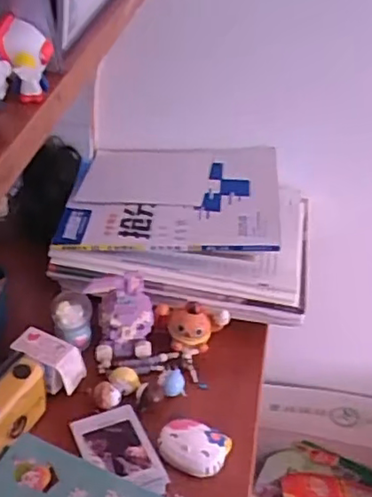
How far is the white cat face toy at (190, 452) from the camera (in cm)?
58.9
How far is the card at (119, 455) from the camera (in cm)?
58.6
